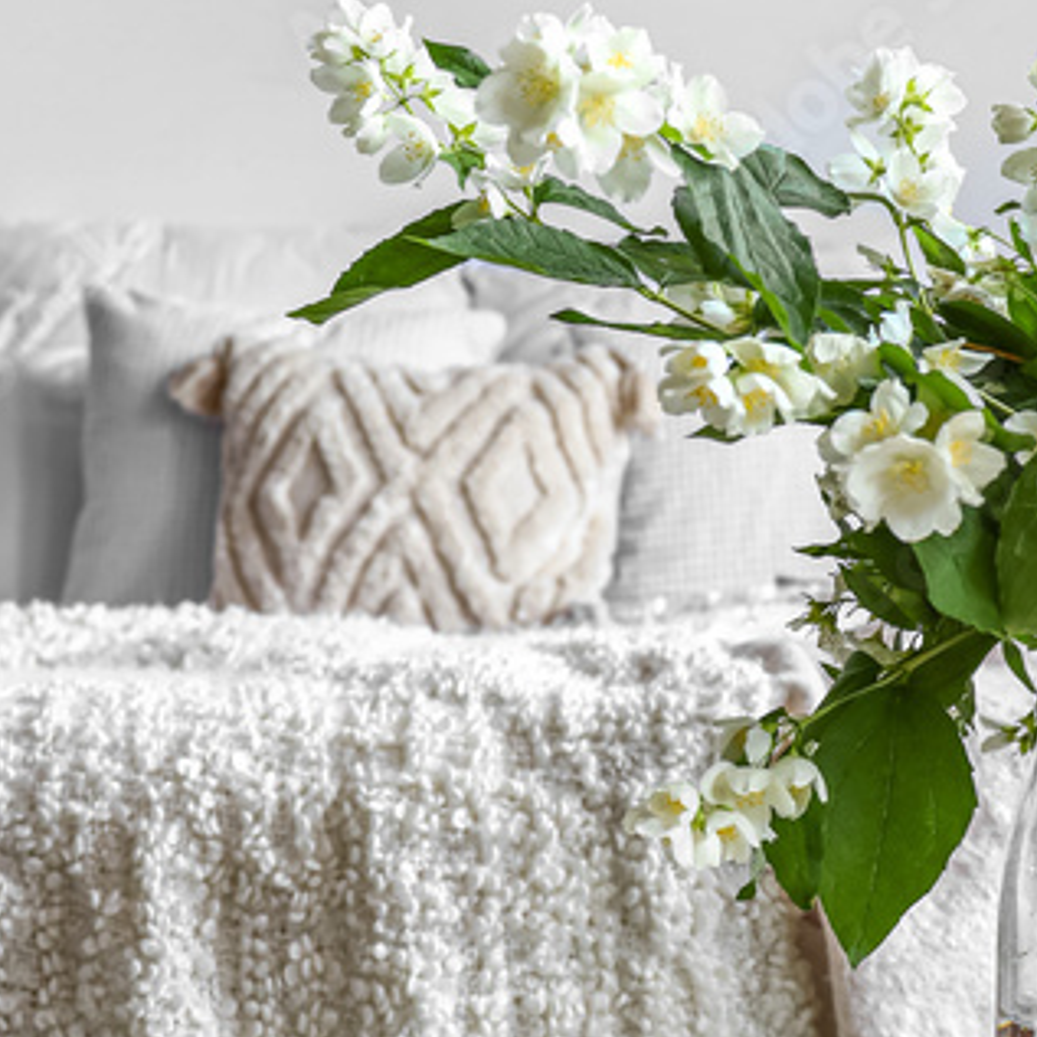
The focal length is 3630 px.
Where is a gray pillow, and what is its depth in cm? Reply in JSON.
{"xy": [188, 449], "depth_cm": 321.9}
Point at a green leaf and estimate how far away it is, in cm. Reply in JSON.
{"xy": [888, 809], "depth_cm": 154.2}
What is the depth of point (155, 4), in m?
3.777
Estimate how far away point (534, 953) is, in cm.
207.1
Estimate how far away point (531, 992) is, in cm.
207.0
